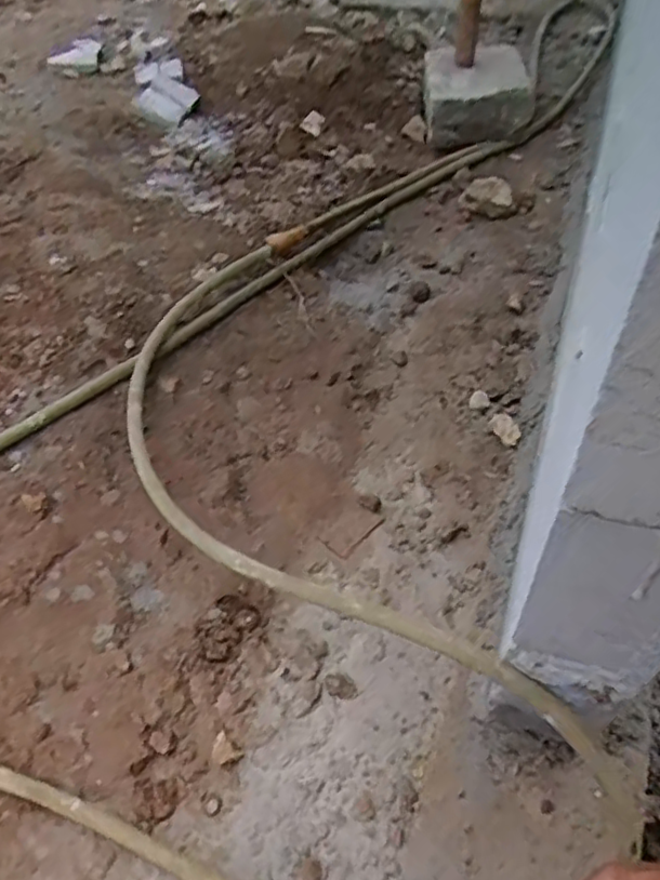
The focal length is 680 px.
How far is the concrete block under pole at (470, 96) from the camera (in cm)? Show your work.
Opposite edges: (422, 95), (532, 95)
True size ≈ 22.1 cm
Size in pixels = 532 - 422 = 110 px
Depth = focal length × true size / size in pixels = 680 × 22.1 / 110 = 136.6 cm
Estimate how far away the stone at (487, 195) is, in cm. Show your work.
Opposite edges: (459, 200), (513, 200)
True size ≈ 10.1 cm
Size in pixels = 513 - 459 = 54 px
Depth = focal length × true size / size in pixels = 680 × 10.1 / 54 = 127.2 cm
